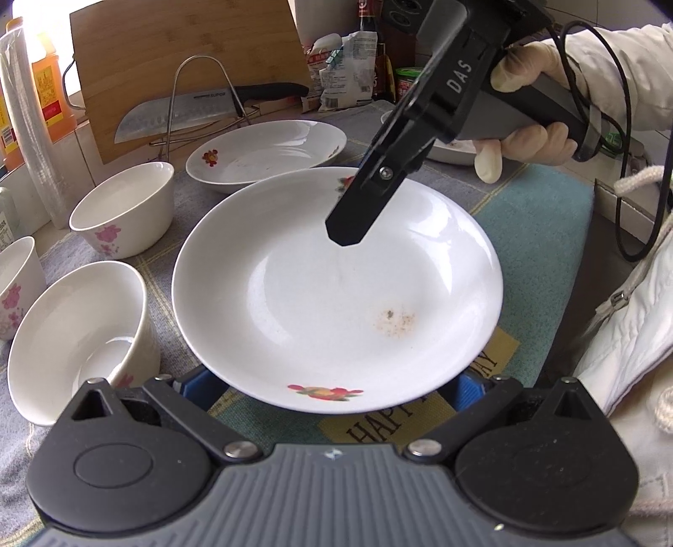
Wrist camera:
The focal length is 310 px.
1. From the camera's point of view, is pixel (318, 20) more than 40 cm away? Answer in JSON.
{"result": true}
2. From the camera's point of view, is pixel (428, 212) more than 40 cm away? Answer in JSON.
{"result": false}
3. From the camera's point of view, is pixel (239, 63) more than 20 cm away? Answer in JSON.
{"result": true}
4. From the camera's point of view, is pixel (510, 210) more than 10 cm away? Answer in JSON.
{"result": true}
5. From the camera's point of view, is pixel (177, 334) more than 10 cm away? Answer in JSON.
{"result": true}
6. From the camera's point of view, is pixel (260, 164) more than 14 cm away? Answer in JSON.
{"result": true}
